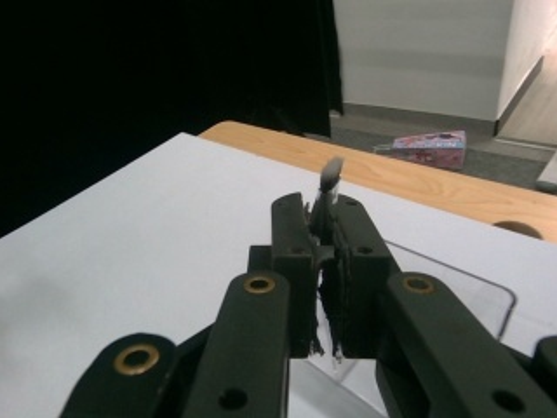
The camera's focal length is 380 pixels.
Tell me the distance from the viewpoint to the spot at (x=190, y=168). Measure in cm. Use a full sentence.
From the viewpoint of this photo, the spot at (x=190, y=168) is 57.4cm away.
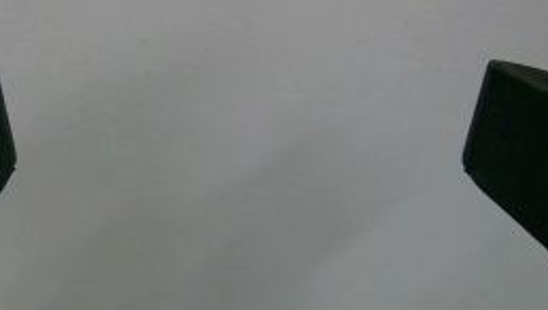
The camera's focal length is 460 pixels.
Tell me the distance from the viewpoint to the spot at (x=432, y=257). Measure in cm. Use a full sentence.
From the viewpoint of this photo, the spot at (x=432, y=257) is 17.8cm away.
